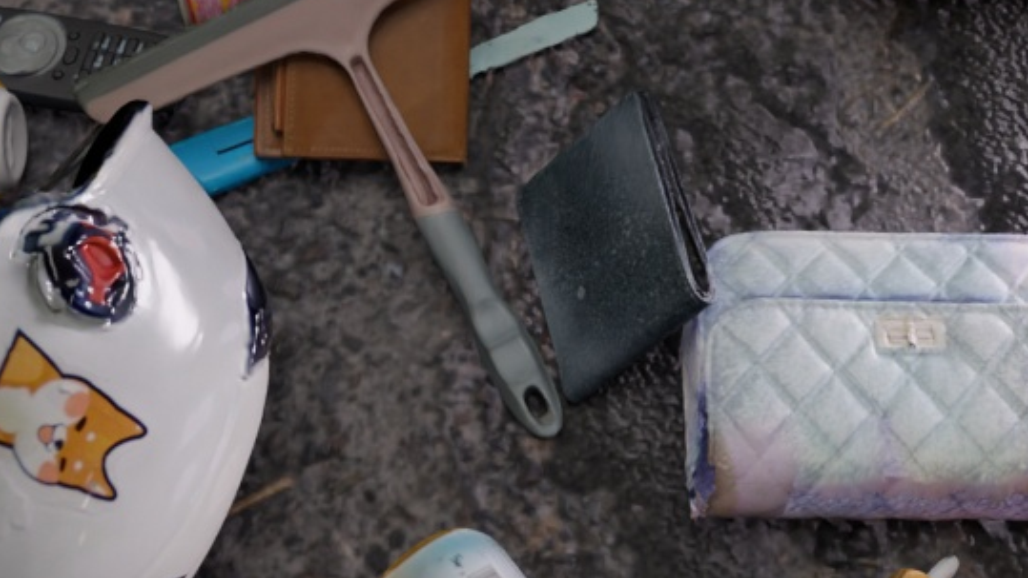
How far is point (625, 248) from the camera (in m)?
0.811
